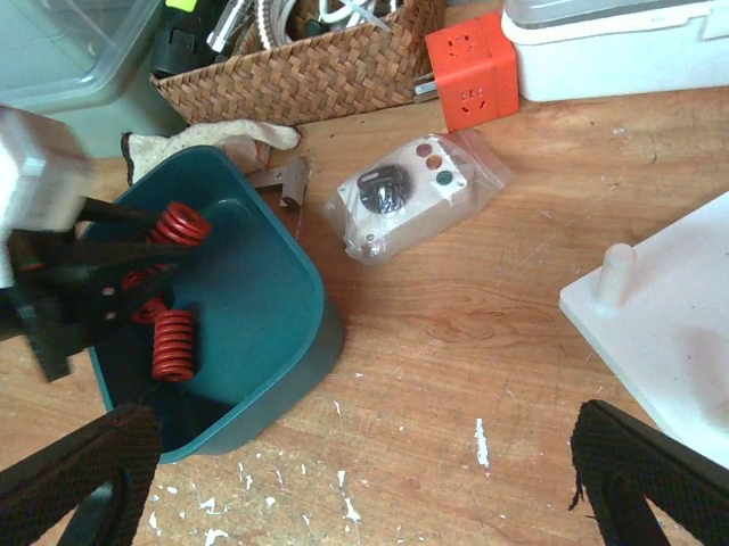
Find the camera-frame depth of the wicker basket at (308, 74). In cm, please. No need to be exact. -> 38
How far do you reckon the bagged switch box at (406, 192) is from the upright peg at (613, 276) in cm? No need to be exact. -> 14
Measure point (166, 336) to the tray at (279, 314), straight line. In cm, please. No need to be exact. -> 9
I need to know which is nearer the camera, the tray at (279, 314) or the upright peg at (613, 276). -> upright peg
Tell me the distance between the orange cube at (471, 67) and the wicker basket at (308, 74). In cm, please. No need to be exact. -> 14
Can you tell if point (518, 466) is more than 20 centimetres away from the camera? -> Yes.
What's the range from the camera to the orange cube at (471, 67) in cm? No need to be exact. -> 32
